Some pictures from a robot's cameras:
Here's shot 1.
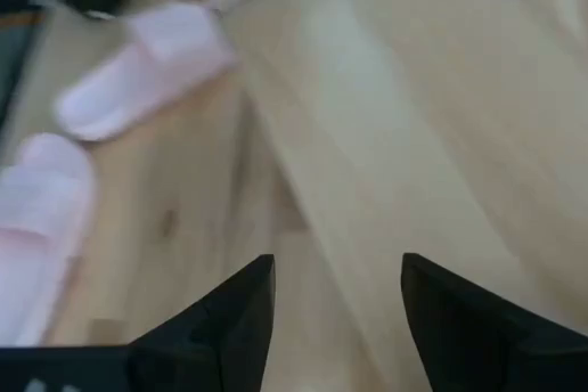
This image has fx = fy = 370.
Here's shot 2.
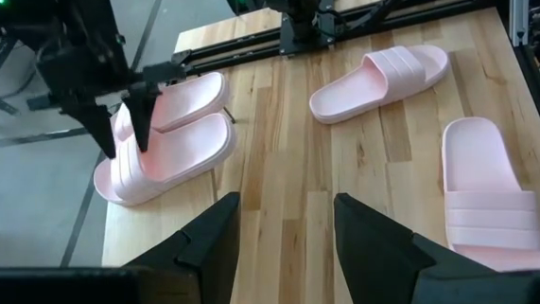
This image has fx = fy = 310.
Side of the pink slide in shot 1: left.
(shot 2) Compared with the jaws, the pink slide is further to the right in the image.
